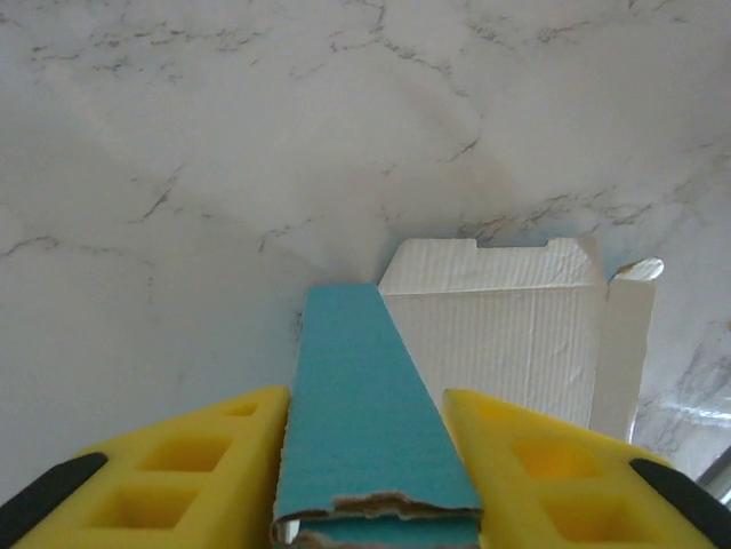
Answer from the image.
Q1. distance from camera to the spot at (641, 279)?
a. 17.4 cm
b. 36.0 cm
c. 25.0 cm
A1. c

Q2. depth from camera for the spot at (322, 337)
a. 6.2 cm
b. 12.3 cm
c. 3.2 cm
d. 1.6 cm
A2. b

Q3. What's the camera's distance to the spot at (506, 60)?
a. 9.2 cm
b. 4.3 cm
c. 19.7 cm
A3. c

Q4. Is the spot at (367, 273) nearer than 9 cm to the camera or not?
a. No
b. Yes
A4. a

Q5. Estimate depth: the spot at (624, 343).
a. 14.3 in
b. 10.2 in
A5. b

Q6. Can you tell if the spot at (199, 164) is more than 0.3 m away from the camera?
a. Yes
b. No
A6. b

